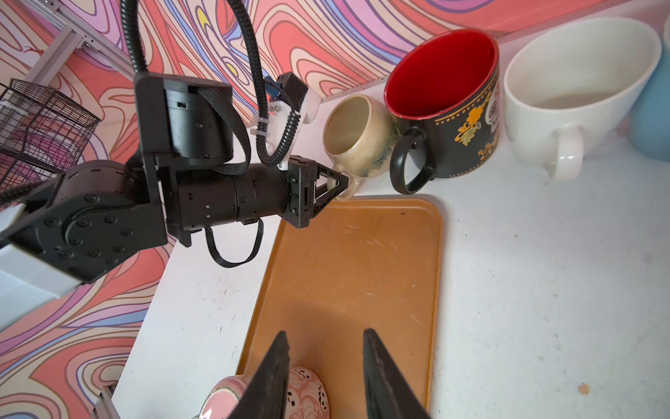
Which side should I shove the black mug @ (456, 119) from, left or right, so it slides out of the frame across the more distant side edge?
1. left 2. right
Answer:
2
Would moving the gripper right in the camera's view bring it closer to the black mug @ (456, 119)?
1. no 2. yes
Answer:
2
